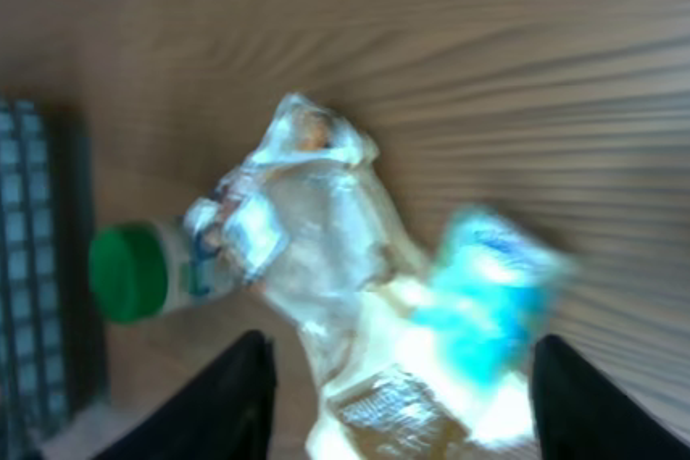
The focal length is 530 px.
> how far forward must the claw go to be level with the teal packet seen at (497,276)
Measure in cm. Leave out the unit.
11.4
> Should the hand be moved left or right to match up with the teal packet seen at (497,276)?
right
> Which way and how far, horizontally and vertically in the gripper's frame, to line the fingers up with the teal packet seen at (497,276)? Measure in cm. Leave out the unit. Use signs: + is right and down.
(3.4, 6.5)
